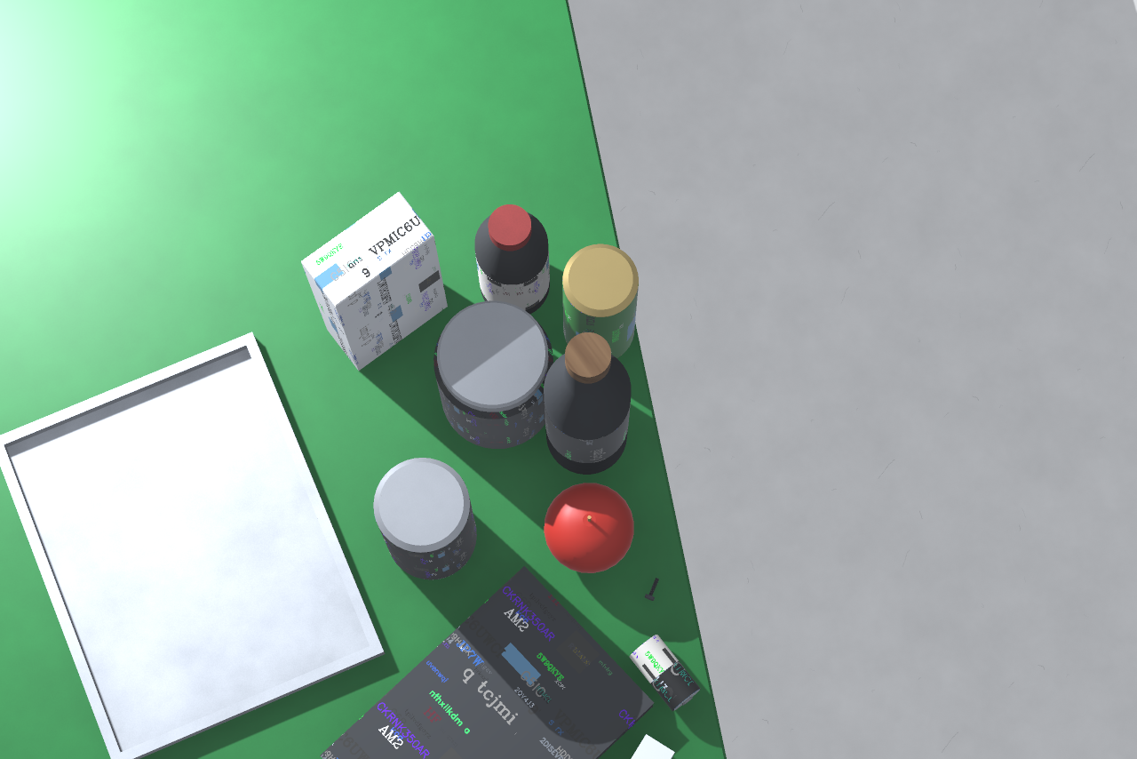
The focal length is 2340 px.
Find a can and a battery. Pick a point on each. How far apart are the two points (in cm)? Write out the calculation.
Can: pixel (600, 296), depth ≈ 162.0 cm
Battery: pixel (664, 673), depth ≈ 166.3 cm
Difference across the image ≈ 27.0 cm
Depth difference = 166.3 - 162.0 = 4.3 cm
Distance = √(difference across the image² + depth difference²) = √(27.0² + 4.3²) = 27.3 cm
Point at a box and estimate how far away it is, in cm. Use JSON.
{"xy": [377, 281], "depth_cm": 159.1}
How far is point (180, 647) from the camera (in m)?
1.69
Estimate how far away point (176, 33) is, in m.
1.81
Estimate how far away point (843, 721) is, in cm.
230.4
